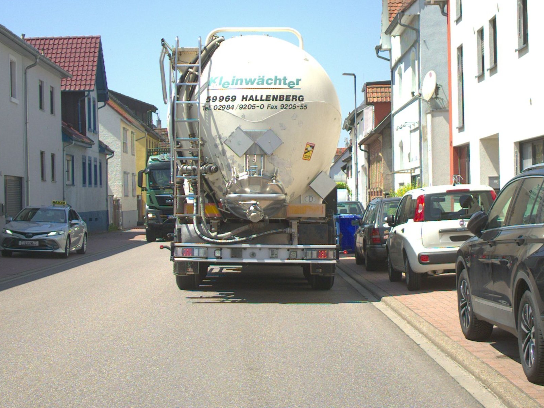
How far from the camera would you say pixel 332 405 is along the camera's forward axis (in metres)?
8.28

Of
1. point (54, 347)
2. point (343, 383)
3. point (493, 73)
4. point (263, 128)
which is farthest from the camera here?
point (493, 73)

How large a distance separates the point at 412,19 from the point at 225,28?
2254cm

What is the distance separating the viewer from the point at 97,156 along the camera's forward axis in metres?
56.2

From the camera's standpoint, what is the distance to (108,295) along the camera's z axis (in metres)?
18.0

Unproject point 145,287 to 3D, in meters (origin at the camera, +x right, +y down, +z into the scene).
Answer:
(-2.13, 1.40, 19.51)

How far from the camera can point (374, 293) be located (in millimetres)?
18048

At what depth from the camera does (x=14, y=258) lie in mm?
30538

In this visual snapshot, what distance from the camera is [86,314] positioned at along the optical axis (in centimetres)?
1491

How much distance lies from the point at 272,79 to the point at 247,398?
793 cm

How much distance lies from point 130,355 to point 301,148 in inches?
225

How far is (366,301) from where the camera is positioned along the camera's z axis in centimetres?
1664

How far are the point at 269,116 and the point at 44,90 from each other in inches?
1127

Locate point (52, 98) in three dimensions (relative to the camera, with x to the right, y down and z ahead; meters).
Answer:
(-8.53, -4.08, 45.19)

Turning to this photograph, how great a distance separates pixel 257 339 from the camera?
12.1 metres

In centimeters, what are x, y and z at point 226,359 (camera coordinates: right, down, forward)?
(-41, 141, 1062)

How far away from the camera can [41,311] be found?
15779mm

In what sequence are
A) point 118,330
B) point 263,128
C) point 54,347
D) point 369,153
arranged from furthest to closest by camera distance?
point 369,153 → point 263,128 → point 118,330 → point 54,347

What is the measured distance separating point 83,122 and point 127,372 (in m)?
47.0

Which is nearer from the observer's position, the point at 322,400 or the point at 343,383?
the point at 322,400

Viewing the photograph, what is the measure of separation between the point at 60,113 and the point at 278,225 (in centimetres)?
2928

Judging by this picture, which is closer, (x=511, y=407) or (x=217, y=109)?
(x=511, y=407)

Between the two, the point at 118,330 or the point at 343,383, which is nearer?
the point at 343,383
